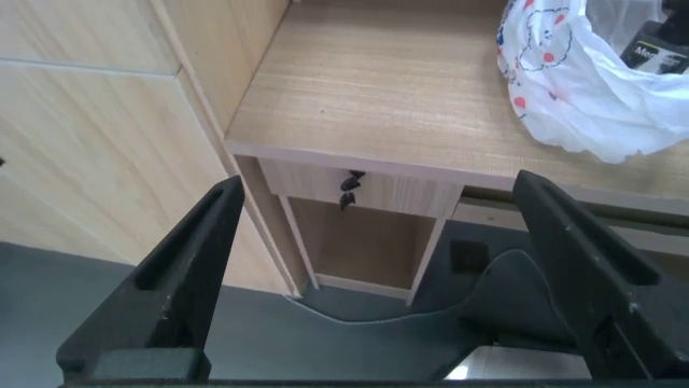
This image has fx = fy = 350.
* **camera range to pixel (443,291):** 997 millimeters
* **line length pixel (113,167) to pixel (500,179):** 519 millimeters
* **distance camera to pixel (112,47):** 320 millimeters
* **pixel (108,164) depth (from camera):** 497 millimeters
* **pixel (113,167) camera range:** 501 millimeters
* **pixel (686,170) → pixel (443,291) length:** 687 millimeters
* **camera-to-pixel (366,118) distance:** 440 millimeters
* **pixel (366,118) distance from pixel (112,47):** 272 millimeters
